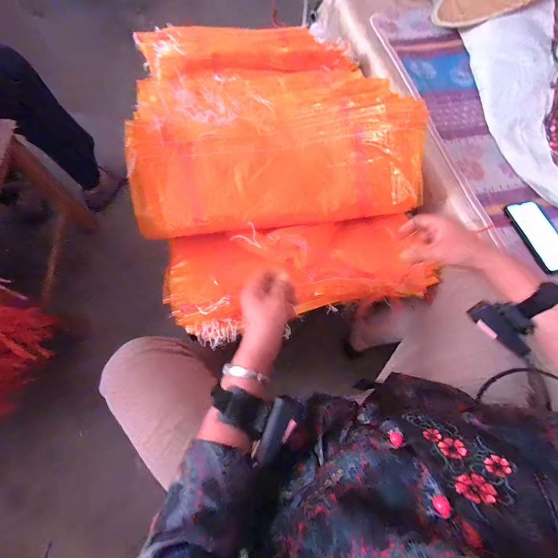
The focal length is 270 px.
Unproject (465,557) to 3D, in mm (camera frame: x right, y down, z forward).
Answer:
(89, 133, 131)

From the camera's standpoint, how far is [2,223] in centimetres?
61.3

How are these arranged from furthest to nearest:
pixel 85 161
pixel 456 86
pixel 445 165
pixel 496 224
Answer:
1. pixel 85 161
2. pixel 456 86
3. pixel 445 165
4. pixel 496 224

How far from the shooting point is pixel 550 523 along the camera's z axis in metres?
0.144

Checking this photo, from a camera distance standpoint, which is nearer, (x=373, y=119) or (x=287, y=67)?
(x=373, y=119)

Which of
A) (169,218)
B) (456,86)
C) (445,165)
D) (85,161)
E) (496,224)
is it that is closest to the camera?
(169,218)

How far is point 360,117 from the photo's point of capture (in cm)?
48.9

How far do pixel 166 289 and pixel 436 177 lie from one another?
61.6cm

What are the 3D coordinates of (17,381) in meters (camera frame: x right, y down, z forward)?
(-0.544, 0.214, 0.571)

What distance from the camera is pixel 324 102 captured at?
0.496 meters

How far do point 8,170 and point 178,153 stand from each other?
1.690 ft

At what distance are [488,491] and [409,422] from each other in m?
0.064

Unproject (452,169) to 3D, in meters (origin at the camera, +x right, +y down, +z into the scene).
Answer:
(0.392, -0.247, 0.618)

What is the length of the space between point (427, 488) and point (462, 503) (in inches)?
0.79

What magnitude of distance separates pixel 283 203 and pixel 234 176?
99 millimetres

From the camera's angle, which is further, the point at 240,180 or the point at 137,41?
the point at 137,41

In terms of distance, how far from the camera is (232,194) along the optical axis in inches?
19.11

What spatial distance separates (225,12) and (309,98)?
1.796 m

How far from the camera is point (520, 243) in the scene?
0.538 metres

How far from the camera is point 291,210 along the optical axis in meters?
0.519

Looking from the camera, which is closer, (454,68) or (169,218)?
(169,218)

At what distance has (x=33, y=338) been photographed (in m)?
0.608

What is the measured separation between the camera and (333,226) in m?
0.534
